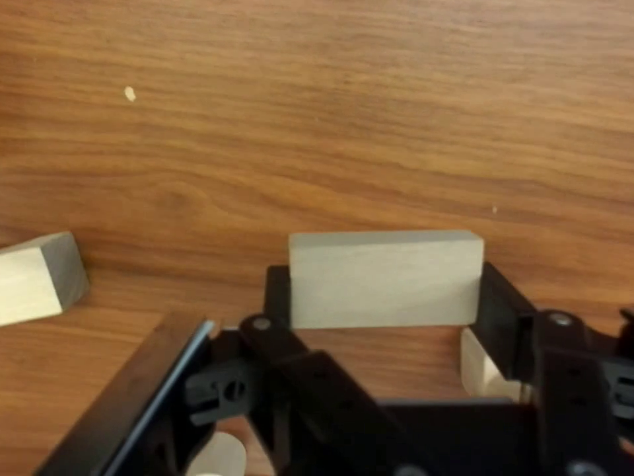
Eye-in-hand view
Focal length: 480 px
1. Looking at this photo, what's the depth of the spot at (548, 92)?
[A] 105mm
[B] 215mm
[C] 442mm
B
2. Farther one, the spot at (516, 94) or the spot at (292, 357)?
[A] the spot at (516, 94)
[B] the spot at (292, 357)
A
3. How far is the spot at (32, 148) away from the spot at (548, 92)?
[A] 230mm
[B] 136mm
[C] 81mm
A
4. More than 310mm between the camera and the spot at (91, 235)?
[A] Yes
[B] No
B
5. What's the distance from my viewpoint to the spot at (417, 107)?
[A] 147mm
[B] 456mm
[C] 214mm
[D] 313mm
C
